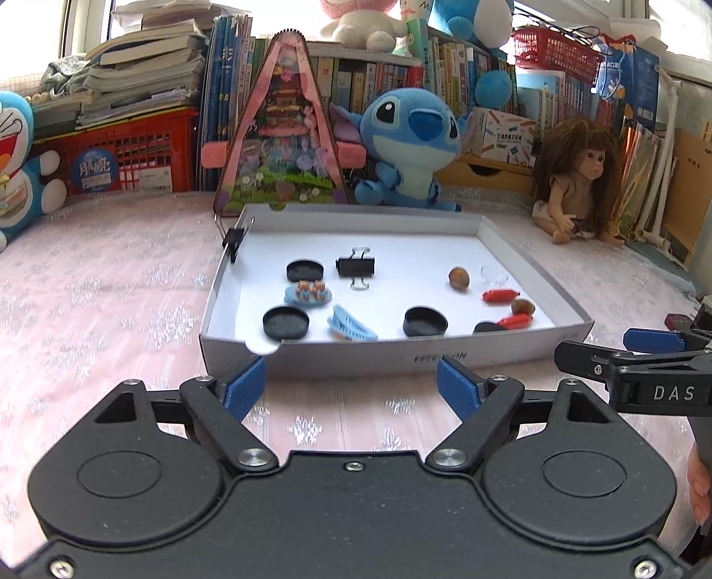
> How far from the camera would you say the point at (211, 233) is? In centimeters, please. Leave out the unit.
35.7
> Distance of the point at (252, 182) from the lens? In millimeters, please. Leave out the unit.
406
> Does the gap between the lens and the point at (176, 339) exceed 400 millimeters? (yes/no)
no
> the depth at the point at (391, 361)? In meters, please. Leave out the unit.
0.199
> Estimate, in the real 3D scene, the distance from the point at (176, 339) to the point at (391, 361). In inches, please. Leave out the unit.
5.9
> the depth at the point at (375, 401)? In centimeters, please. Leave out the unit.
19.1
